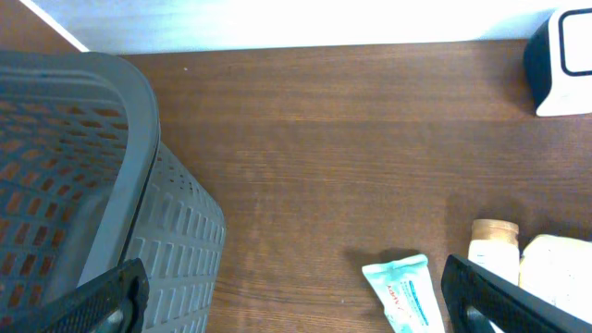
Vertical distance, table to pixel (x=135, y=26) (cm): 6
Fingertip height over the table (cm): 33
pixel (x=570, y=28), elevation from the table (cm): 9
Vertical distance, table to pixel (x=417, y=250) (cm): 0
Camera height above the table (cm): 43
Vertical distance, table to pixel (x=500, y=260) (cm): 5
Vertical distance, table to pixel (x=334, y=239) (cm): 0
